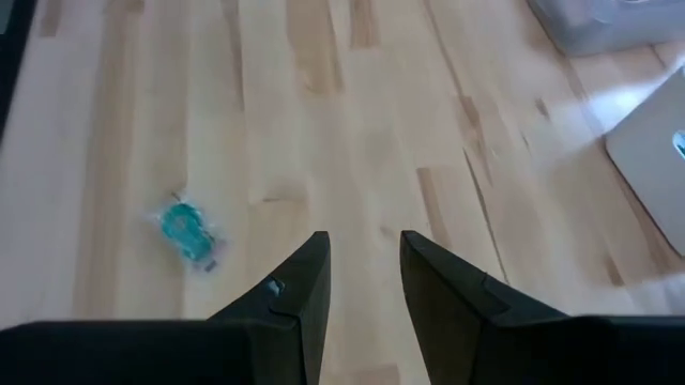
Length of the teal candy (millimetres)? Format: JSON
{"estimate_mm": 43}
